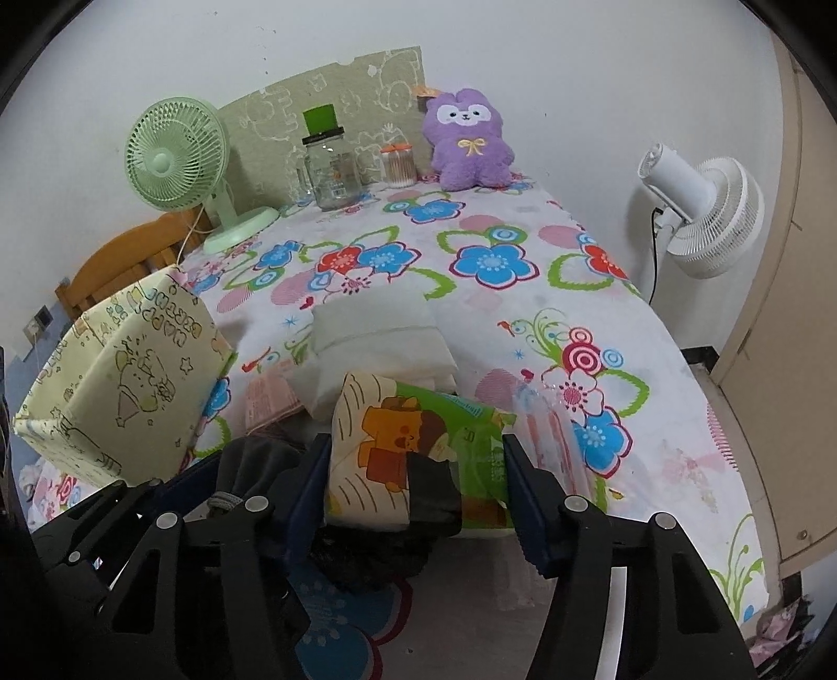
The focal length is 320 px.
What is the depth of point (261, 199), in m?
0.607
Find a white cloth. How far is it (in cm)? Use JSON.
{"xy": [382, 331], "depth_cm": 15.8}
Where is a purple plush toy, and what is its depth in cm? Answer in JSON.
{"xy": [463, 128], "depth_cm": 41.9}
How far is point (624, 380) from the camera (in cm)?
17.1
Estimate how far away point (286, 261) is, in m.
0.378
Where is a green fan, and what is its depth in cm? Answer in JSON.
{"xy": [178, 143], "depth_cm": 31.0}
